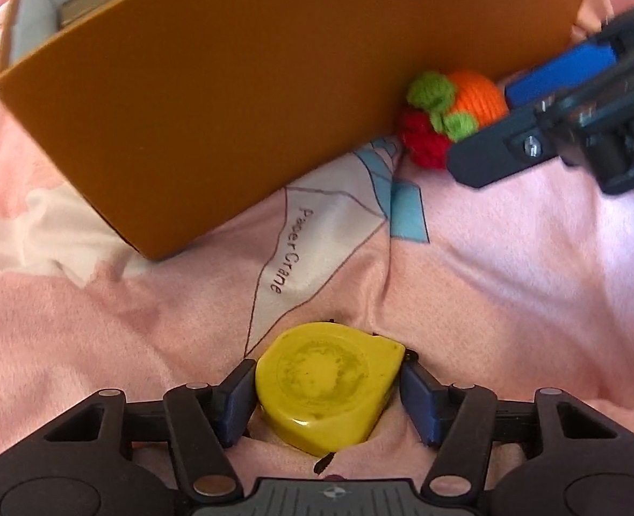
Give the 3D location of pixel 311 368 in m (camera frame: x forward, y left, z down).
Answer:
(0.126, 0.002, 0.036)

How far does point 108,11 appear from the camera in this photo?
3.61 inches

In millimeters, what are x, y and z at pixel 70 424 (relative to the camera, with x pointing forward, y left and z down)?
(70, 55, 36)

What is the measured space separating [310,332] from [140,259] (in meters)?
0.095

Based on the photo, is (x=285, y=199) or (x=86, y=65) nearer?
(x=86, y=65)

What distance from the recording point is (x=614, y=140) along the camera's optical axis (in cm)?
7.9

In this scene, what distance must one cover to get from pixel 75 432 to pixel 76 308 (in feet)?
0.250

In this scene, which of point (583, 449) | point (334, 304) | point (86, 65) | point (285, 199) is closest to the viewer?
point (583, 449)

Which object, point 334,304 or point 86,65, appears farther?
point 334,304

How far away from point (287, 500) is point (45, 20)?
0.293 m

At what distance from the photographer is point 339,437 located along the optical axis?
11.1 centimetres

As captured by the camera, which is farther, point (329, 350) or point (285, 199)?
point (285, 199)

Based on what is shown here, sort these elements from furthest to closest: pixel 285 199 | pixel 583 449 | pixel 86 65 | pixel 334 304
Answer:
1. pixel 285 199
2. pixel 334 304
3. pixel 86 65
4. pixel 583 449

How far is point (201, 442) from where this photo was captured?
0.073m

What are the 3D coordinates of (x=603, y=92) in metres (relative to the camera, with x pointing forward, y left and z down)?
(0.078, -0.074, -0.044)

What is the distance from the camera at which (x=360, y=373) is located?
0.124 meters

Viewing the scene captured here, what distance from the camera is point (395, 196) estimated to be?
18.5 cm

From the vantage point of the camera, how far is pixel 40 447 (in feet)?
0.189

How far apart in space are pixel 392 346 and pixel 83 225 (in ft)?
0.518

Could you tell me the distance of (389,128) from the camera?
0.650ft

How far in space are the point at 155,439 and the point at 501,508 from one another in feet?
0.251

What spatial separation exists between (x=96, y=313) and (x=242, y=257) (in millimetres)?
69

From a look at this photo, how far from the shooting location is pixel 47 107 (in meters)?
0.104
